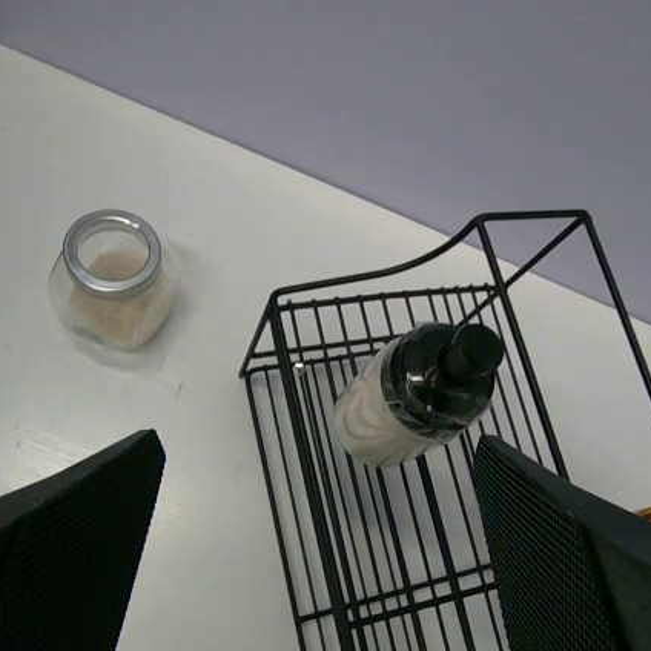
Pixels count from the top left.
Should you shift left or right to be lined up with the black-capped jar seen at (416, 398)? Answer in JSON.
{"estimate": "right"}

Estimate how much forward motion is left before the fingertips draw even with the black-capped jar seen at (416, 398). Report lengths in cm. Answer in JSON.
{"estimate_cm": 10.0}

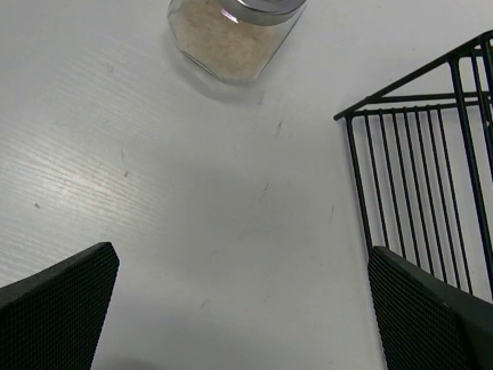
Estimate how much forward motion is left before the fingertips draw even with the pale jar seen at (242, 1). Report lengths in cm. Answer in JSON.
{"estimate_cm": 17.8}

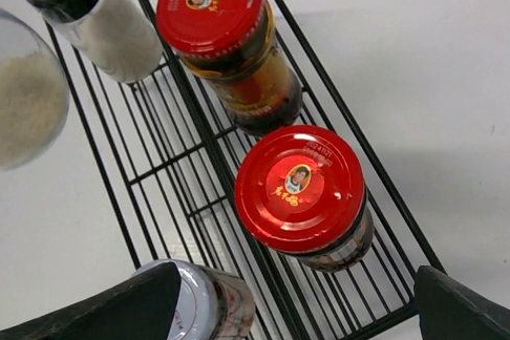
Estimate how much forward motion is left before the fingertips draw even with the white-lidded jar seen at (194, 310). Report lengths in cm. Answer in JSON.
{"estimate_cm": 3.4}

